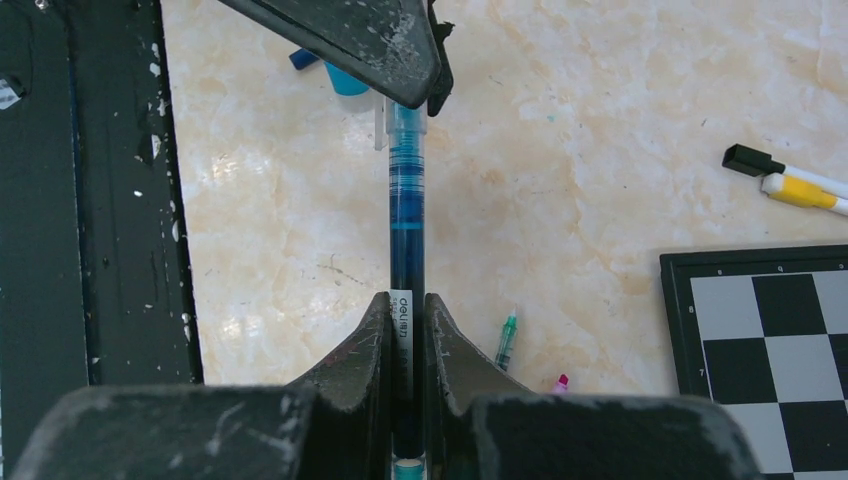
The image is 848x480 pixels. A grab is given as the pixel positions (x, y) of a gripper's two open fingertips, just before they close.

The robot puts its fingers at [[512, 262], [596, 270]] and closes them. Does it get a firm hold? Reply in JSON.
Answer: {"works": false, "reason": "misses"}

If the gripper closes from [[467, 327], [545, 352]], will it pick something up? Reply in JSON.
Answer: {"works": true}

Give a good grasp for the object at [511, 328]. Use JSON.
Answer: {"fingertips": [[482, 329], [532, 338]]}

